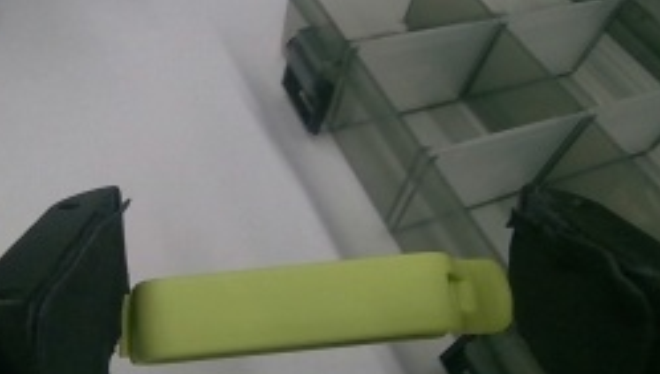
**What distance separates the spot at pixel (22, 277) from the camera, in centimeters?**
6.4

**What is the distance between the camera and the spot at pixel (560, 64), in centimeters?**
26.2

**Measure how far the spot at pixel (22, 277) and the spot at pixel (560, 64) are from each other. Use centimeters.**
24.8

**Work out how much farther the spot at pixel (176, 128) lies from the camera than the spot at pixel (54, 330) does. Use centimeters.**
14.5

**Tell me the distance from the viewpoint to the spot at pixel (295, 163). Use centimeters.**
21.2

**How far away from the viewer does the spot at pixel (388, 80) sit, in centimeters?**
21.6

